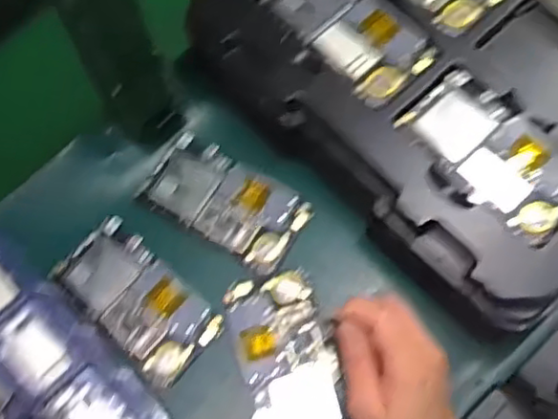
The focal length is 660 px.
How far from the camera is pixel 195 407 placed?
47.1 centimetres

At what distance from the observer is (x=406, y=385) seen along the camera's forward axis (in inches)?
15.77

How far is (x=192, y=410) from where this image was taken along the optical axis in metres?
0.470

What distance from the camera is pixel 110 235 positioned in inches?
20.16

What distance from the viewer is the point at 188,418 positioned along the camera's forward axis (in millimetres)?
469

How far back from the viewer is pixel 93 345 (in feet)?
1.521

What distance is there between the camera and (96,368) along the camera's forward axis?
1.506 feet

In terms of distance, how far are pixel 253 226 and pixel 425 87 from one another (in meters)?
0.164

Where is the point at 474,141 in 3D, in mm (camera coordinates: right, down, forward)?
(136, -47, 461)

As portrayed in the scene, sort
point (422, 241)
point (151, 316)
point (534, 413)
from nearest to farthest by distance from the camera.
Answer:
point (422, 241) < point (151, 316) < point (534, 413)

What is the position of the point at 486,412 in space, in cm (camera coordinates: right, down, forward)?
(12.3, 12.0, 39.4)

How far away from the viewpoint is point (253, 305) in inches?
19.48

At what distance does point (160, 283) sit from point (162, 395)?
0.081m

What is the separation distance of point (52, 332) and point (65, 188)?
111 millimetres

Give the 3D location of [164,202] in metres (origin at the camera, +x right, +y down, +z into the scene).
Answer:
(-0.089, -0.006, 0.518)

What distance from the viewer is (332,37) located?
1.604 feet

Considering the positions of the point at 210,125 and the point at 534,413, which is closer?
the point at 210,125

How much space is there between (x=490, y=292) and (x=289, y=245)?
15.5 centimetres

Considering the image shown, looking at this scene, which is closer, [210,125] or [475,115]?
[475,115]

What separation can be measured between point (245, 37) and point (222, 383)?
25.2 cm

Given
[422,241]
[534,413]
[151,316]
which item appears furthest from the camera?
[534,413]

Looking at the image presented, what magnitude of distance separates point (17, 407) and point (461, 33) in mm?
408
